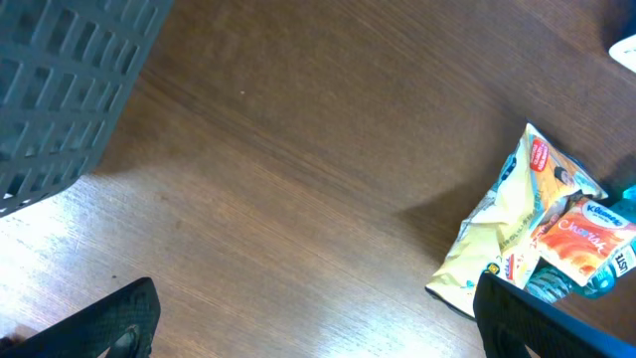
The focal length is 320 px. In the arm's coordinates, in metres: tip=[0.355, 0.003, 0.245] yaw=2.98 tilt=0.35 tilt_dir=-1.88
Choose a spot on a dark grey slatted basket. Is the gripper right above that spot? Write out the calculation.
Dark grey slatted basket: at (69, 81)
Going straight down, the gripper lands at: (305, 184)
Gap right in the picture ≈ -0.158 m
Gap up in the picture ≈ 0.084 m
Picture right, in the arm's axes = (cos(yaw), sin(yaw)) = (cos(2.98), sin(2.98)) = (-0.987, 0.161)
Picture up, in the arm's axes = (-sin(yaw), cos(yaw)) = (-0.161, -0.987)
Move = gap right · picture right + gap up · picture up = -0.158 · (-0.987, 0.161) + 0.084 · (-0.161, -0.987) = (0.142, -0.108) m
Target = tip + move = (0.355, 0.003) + (0.142, -0.108) = (0.497, -0.105) m
Length of the move = √(0.142² + (-0.108)²) = 0.178 m
Lined up (within 0.02 m)? 0.178 ≥ 0.02, so no
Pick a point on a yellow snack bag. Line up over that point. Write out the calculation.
Yellow snack bag: at (522, 229)
Going straight down, the gripper lands at: (305, 184)
Gap right in the picture ≈ 0.213 m
Gap up in the picture ≈ -0.037 m
Picture right, in the arm's axes = (cos(yaw), sin(yaw)) = (cos(2.98), sin(2.98)) = (-0.987, 0.161)
Picture up, in the arm's axes = (-sin(yaw), cos(yaw)) = (-0.161, -0.987)
Move = gap right · picture right + gap up · picture up = 0.213 · (-0.987, 0.161) + (-0.037) · (-0.161, -0.987) = (-0.204, 0.071) m
Target = tip + move = (0.355, 0.003) + (-0.204, 0.071) = (0.151, 0.074) m
Length of the move = √((-0.204)² + 0.071²) = 0.216 m
Lined up to begin with (within 0.02 m)? 0.216 ≥ 0.02, so no
